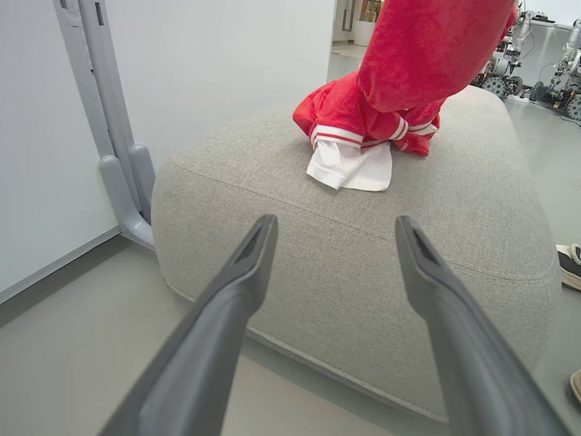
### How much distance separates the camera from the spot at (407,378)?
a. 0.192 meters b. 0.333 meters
b

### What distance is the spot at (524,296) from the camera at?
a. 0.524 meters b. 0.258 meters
b

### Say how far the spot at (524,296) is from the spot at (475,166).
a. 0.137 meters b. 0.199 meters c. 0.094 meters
b

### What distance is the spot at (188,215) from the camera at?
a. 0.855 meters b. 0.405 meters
b

